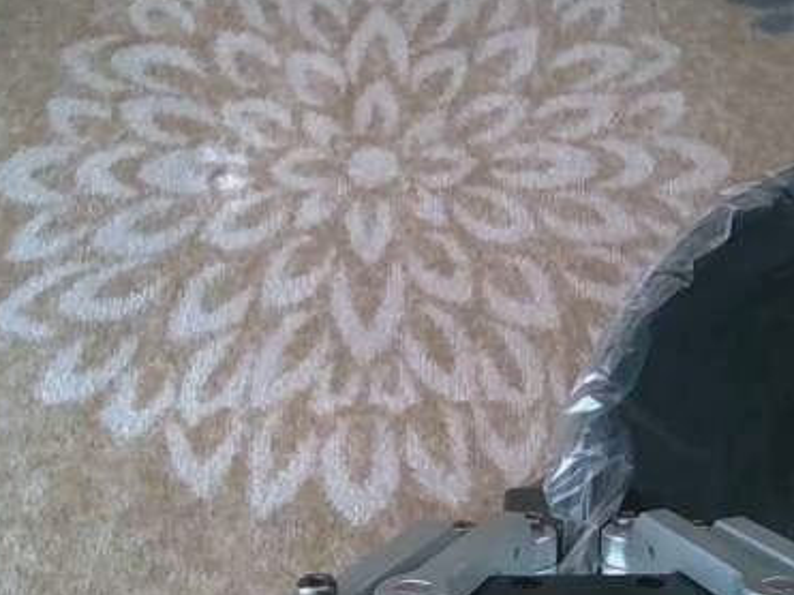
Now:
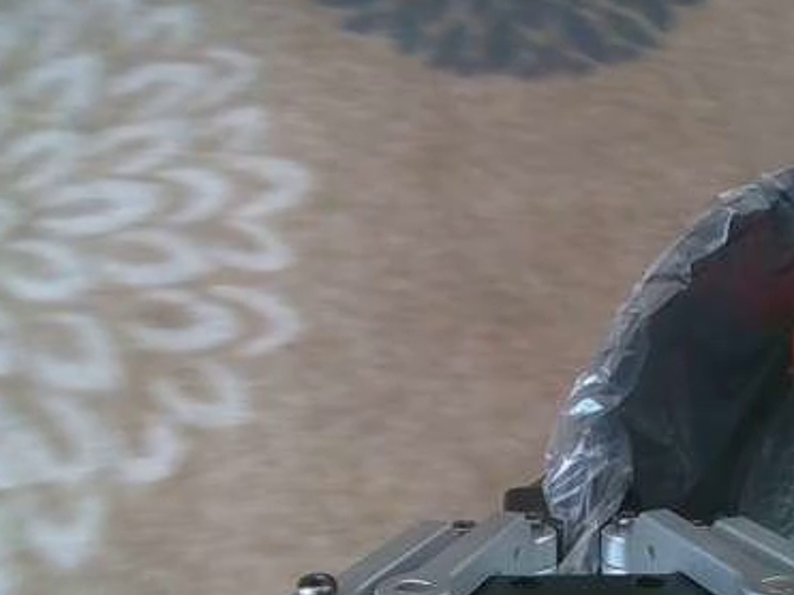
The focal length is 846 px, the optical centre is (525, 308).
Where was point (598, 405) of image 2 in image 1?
moved
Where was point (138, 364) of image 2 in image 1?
[572, 310]
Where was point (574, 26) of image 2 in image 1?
out of view
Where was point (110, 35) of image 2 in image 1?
[550, 14]
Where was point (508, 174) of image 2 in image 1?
out of view
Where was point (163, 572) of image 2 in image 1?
hidden
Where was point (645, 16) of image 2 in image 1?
out of view
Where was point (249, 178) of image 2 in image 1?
[672, 157]
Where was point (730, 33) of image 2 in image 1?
out of view
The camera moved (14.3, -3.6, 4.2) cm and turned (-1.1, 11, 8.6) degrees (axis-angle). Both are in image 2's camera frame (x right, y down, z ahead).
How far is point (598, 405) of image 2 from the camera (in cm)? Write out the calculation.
Same point in image 1: it moved, so can't triangulate
Depth by eye: about 18.0 cm
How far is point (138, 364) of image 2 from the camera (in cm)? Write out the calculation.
Same point in image 1: (572, 310)
Lens distortion: small
Without the rotation = (572, 310) rotated by (1.1, -11, -8.6) degrees = (408, 299)
Disparity in x = 408 - 138 = 270 px
Pixels from centre = 408 - 525 = -117 px
Depth = (focal length * move right - pixels from centre * move ahead) / disparity = (846 * 14.3 - (-117) * 4.2) / 270 = (12097.8 - (-491.4)) / 270 = 12589.2 / 270 = 46.6 cm
